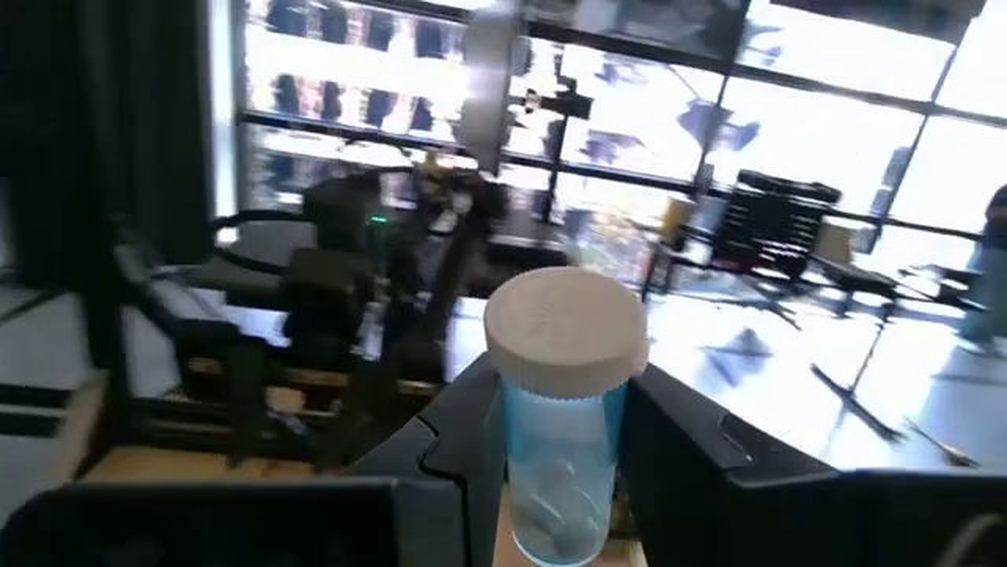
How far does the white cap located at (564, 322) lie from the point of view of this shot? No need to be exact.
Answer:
0.09 meters.
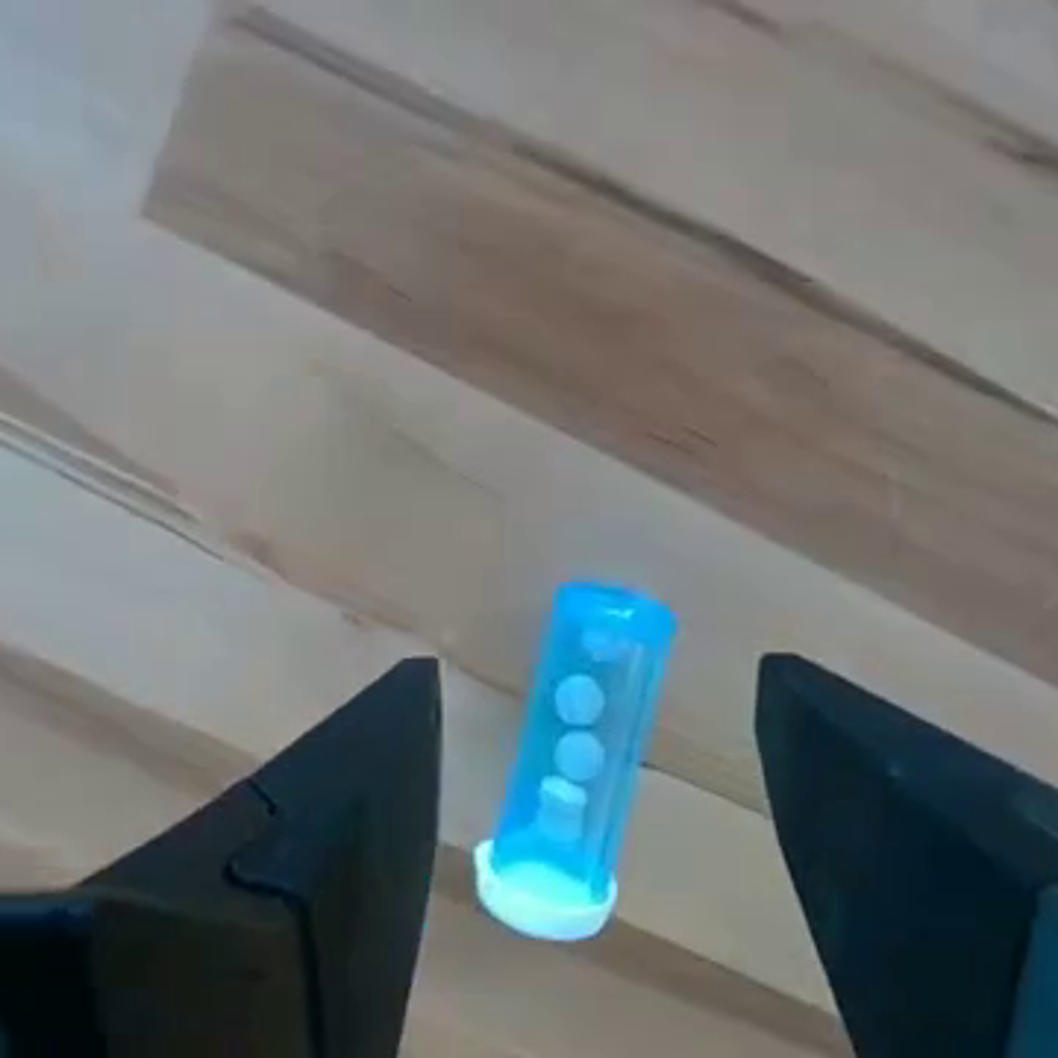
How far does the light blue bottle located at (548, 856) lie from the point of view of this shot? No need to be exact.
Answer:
0.18 meters.
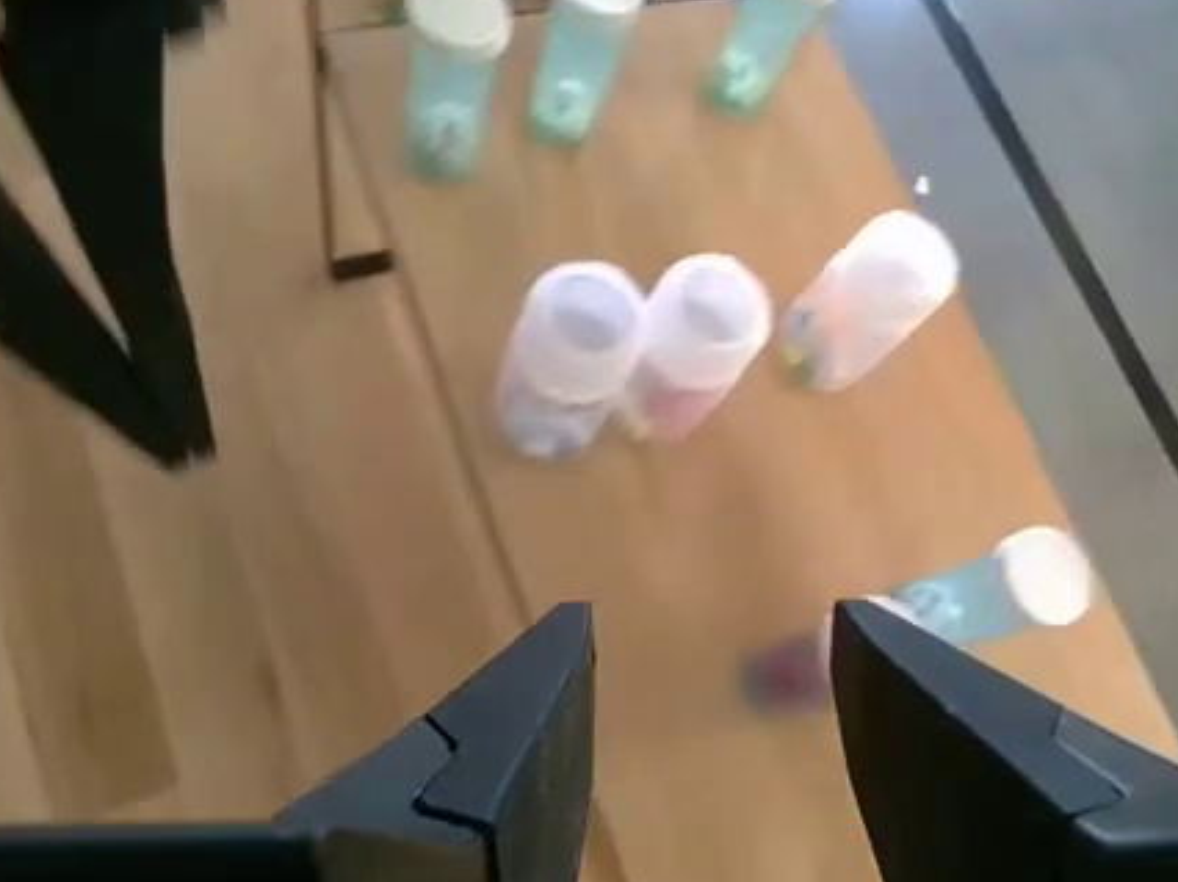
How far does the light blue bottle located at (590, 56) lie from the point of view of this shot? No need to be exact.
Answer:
0.27 meters.
